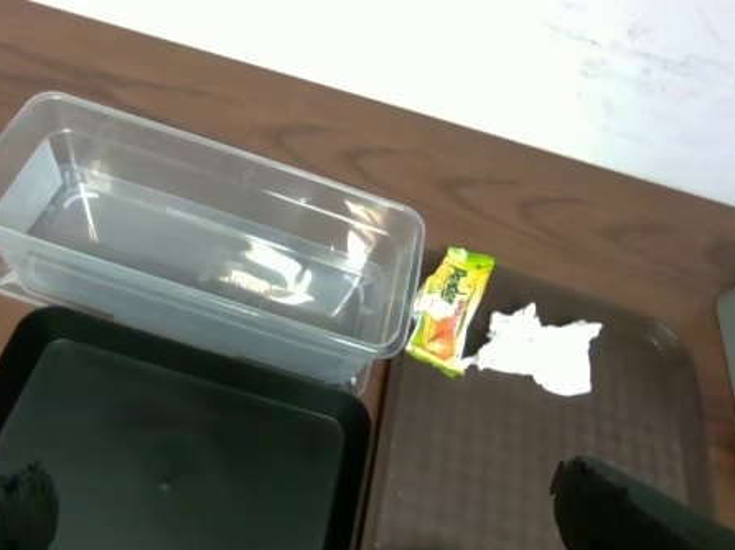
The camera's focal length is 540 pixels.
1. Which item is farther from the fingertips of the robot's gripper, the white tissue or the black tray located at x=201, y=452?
white tissue
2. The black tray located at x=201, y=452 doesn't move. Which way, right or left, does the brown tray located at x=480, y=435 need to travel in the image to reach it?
left
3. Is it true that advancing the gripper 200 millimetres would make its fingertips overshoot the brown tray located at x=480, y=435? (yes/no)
No.
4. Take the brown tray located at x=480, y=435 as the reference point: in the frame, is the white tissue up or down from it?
up
